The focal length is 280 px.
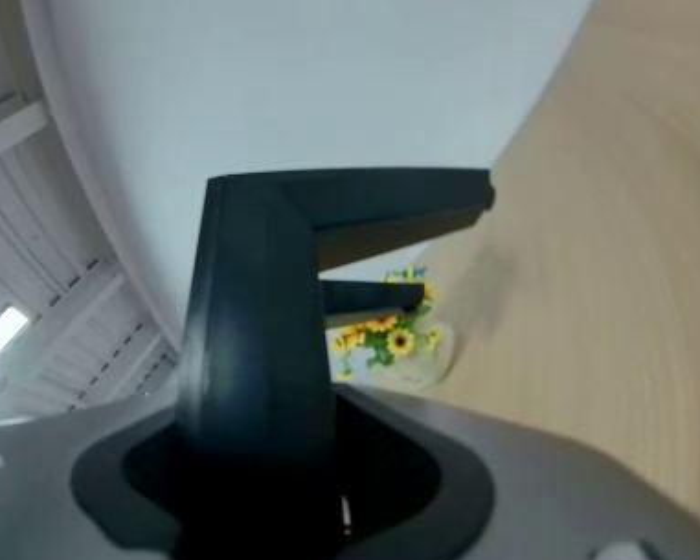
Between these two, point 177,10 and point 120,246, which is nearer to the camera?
point 177,10

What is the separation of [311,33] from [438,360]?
675mm

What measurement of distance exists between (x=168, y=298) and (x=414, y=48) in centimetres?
264.0

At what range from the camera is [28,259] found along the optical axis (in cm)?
111.7

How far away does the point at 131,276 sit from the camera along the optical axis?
1.888m

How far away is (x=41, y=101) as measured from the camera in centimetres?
63.9

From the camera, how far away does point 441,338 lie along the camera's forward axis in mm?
380

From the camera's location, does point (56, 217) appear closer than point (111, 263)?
Yes

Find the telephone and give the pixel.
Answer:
[258, 346]

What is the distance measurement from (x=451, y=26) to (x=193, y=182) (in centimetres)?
99.9

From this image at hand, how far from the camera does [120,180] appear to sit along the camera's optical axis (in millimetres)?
1112

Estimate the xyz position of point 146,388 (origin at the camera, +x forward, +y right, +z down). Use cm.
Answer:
(377.3, -334.1, 196.0)

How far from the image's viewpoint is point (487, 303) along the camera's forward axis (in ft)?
1.230

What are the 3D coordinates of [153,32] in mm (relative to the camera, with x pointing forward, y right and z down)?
(496, -538, -741)

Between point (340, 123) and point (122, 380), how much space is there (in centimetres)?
385.8

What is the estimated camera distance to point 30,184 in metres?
0.929

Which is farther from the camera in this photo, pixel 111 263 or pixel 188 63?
pixel 111 263

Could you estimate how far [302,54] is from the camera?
0.515 m
